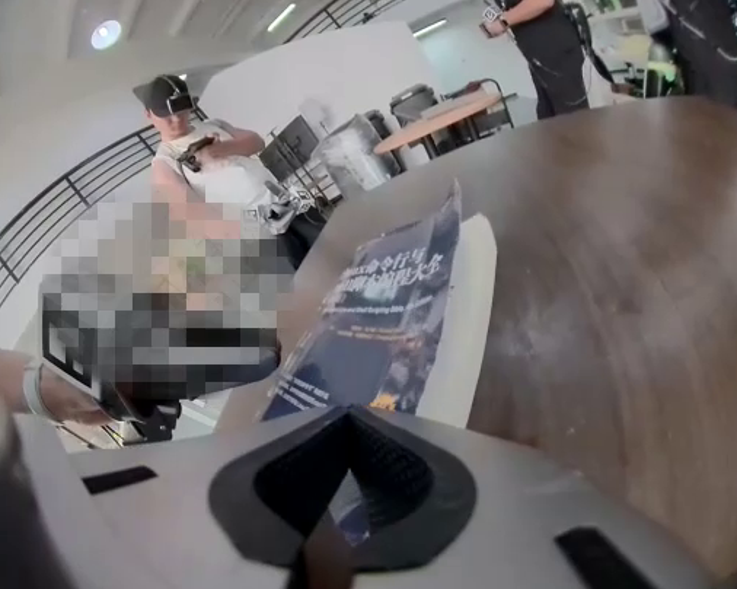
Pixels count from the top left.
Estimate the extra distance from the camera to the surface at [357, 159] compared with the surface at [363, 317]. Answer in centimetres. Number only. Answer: 202.4
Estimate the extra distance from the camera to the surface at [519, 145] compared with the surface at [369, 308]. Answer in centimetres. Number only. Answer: 13.8
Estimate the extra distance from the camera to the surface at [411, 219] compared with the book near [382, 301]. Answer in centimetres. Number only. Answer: 16.3
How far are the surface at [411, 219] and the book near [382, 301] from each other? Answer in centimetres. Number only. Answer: 22.1
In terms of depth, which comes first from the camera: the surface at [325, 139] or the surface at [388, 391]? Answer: surface at [388, 391]
